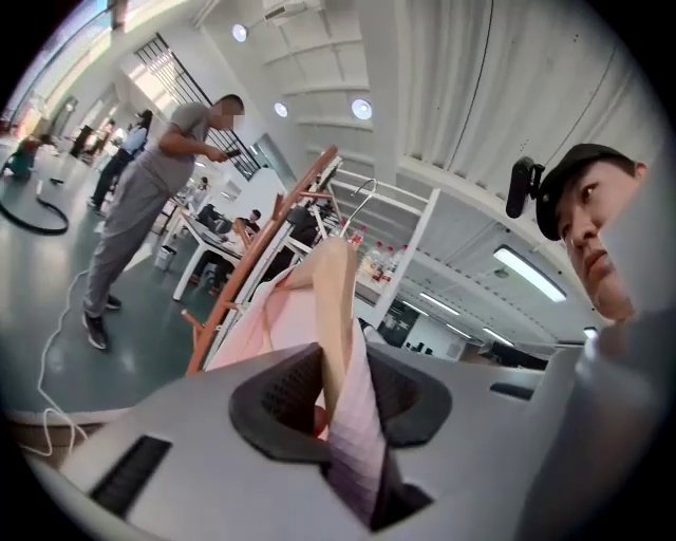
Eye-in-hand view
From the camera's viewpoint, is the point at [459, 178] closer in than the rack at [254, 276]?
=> No
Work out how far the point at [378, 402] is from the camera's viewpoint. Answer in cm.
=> 8.6 cm
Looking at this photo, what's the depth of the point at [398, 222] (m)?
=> 0.840 m
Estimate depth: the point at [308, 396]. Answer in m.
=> 0.090 m
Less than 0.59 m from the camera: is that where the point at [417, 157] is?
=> No
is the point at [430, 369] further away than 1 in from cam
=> Yes
